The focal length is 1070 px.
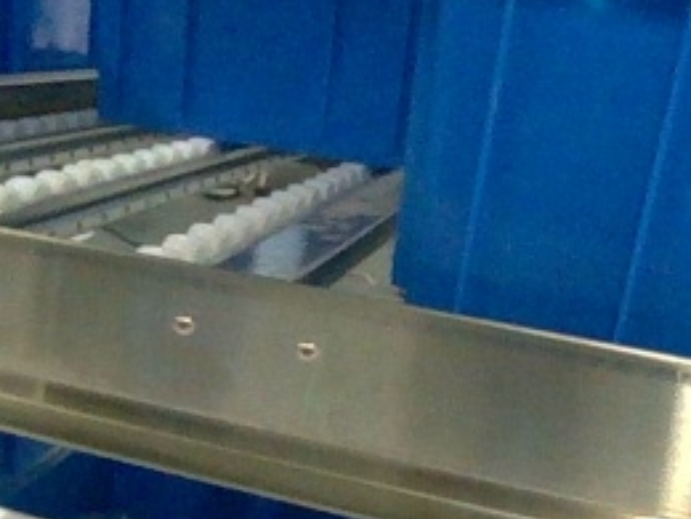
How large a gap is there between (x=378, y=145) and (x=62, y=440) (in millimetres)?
501

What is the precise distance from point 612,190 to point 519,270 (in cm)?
4.9

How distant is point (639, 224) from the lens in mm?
420

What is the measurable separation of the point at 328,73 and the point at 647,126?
1.755 ft

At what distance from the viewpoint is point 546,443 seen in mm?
429

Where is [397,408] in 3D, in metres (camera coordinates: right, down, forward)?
(0.021, 0.062, 0.442)

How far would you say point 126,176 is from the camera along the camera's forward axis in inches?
32.01

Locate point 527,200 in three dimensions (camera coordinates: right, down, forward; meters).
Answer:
(0.072, -0.023, 0.433)

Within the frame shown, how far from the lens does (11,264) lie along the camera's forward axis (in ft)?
1.56

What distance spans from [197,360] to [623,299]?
0.18 meters

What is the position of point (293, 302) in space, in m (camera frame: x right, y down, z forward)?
(-0.022, 0.018, 0.441)

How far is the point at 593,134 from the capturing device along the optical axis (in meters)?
0.42

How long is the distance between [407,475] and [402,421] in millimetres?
25

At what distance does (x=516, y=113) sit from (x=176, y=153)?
516 millimetres

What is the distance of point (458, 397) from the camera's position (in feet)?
1.42

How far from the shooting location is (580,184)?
1.396 ft

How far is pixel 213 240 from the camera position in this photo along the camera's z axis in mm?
618

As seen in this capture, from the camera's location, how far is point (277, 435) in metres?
0.46
